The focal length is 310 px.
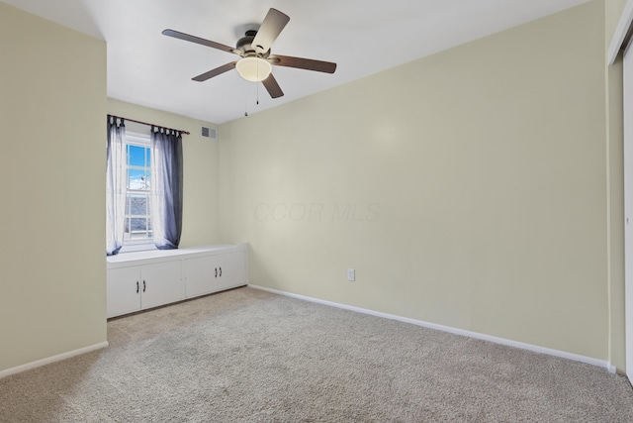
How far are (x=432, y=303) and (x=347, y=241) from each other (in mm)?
1084

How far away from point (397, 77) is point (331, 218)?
5.36ft

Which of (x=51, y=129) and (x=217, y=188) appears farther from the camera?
(x=217, y=188)

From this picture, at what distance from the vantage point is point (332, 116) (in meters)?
3.61

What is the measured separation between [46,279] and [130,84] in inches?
86.8

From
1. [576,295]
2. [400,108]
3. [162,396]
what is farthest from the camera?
[400,108]

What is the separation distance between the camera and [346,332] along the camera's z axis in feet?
9.34

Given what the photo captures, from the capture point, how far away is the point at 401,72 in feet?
10.1

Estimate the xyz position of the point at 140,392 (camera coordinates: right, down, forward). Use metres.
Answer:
(-1.07, 1.11, 1.91)

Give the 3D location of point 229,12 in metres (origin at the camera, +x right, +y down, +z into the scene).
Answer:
(-0.62, -1.42, 2.23)

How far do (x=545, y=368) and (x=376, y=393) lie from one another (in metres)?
1.25

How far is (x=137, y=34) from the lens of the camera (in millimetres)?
2508

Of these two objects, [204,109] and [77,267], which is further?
[204,109]

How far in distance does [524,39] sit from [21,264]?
13.5 feet

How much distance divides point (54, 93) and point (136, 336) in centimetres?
209

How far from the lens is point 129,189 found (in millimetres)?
4027

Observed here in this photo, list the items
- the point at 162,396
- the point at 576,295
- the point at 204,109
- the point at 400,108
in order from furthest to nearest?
the point at 204,109 > the point at 400,108 > the point at 576,295 > the point at 162,396

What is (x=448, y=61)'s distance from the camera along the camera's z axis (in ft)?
9.20

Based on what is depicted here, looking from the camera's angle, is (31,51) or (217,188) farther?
(217,188)

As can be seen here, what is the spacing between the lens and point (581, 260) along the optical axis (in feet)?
7.35

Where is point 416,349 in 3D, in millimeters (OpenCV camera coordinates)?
(797, 1092, 2479)

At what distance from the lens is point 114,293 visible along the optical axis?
325cm

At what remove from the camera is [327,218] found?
3.68 metres
